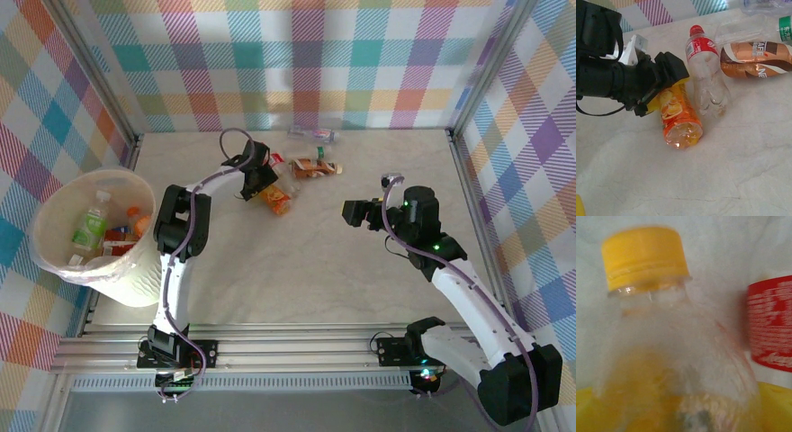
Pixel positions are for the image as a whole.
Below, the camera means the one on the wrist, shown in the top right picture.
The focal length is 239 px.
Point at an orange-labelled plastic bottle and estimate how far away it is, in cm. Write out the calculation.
Pixel: (675, 118)
Edges: (662, 123), (694, 110)
Span in the image = sqrt((694 - 662)^2 + (123 - 110)^2) = 35 px
Actual span: about 5.6 cm
Depth = focal length * actual span / span in the image = 239 * 5.6 / 35 = 38.2 cm
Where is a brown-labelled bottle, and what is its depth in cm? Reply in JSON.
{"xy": [764, 58], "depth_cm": 36.5}
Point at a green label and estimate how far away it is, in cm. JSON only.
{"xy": [785, 28], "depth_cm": 39.0}
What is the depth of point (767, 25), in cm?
40.3
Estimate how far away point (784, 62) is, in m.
0.360
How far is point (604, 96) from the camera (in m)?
0.355
